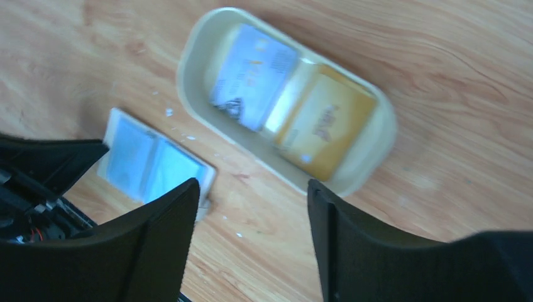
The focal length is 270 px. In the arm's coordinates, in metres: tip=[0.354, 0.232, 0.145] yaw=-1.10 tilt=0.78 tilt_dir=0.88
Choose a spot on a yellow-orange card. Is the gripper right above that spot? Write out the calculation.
Yellow-orange card: pixel (327, 123)
Where the gripper would land: (304, 151)
Gap right in the image ≈ 0.021 m
Gap up in the image ≈ 0.028 m
Image right, in the arm's axes = (cos(yaw), sin(yaw)) = (cos(-1.10), sin(-1.10)) = (0.454, -0.891)
Image up, in the arm's axes = (-sin(yaw), cos(yaw)) = (0.891, 0.454)
Move = gap right × image right + gap up × image up = 0.021 × (0.454, -0.891) + 0.028 × (0.891, 0.454) = (0.034, -0.006) m
Goal = tip + move = (0.354, 0.232) + (0.034, -0.006) = (0.388, 0.226) m
Distance to move = √(0.034² + (-0.006)²) = 0.035 m
Lined up (within 0.02 m)? 0.035 ≥ 0.02, so no
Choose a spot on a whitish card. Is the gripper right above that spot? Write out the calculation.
Whitish card: pixel (254, 75)
Where the gripper would land: (304, 151)
Gap right in the image ≈ -0.048 m
Gap up in the image ≈ 0.071 m
Image right, in the arm's axes = (cos(yaw), sin(yaw)) = (cos(-1.10), sin(-1.10)) = (0.454, -0.891)
Image up, in the arm's axes = (-sin(yaw), cos(yaw)) = (0.891, 0.454)
Move = gap right × image right + gap up × image up = -0.048 × (0.454, -0.891) + 0.071 × (0.891, 0.454) = (0.041, 0.075) m
Goal = tip + move = (0.354, 0.232) + (0.041, 0.075) = (0.395, 0.307) m
Distance to move = √(0.041² + 0.075²) = 0.085 m
Lined up (within 0.02 m)? 0.085 ≥ 0.02, so no
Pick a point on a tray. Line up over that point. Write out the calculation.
Tray: pixel (188, 82)
Where the gripper would land: (304, 151)
Gap right in the image ≈ -0.110 m
Gap up in the image ≈ 0.065 m
Image right, in the arm's axes = (cos(yaw), sin(yaw)) = (cos(-1.10), sin(-1.10)) = (0.454, -0.891)
Image up, in the arm's axes = (-sin(yaw), cos(yaw)) = (0.891, 0.454)
Move = gap right × image right + gap up × image up = -0.110 × (0.454, -0.891) + 0.065 × (0.891, 0.454) = (0.008, 0.128) m
Goal = tip + move = (0.354, 0.232) + (0.008, 0.128) = (0.362, 0.360) m
Distance to move = √(0.008² + 0.128²) = 0.128 m
Lined up before the move (within 0.02 m)? 0.128 ≥ 0.02, so no
